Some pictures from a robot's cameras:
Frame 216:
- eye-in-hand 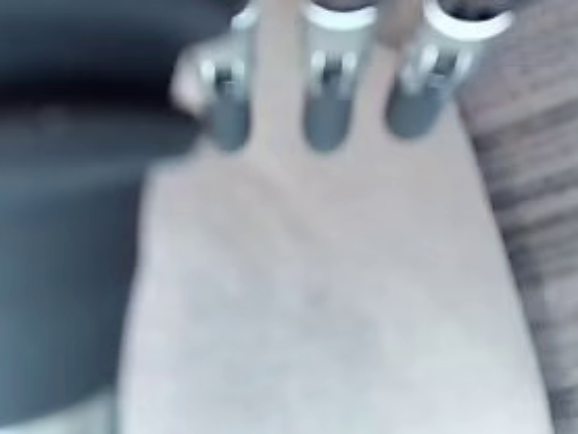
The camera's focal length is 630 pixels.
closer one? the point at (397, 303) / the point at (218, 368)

The point at (218, 368)

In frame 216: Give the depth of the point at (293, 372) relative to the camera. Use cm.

24.4 centimeters

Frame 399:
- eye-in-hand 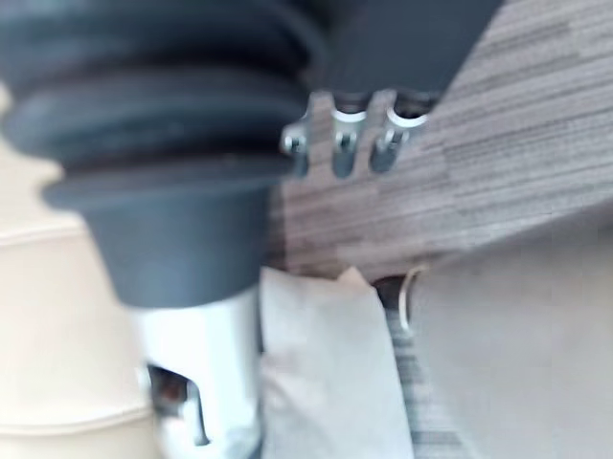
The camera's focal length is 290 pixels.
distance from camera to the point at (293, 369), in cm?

30.3 centimeters

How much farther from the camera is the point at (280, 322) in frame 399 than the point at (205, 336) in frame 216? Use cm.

8.5 centimeters

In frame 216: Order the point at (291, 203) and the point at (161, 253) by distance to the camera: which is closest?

The point at (161, 253)

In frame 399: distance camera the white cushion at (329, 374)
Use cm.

33.4 centimeters

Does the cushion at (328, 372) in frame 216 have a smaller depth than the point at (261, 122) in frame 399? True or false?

False

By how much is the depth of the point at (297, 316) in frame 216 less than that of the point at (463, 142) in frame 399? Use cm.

26.5 centimeters

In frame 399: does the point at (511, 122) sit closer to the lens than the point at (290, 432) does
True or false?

False

